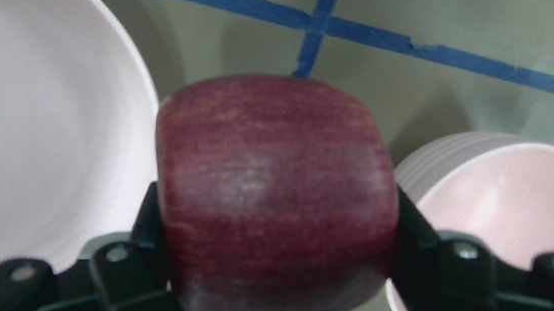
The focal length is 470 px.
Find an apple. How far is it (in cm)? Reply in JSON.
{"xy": [279, 188], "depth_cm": 11.7}
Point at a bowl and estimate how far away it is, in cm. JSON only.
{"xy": [32, 99], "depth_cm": 21.3}
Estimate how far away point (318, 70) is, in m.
0.24
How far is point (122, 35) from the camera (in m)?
0.19
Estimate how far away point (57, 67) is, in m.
0.21
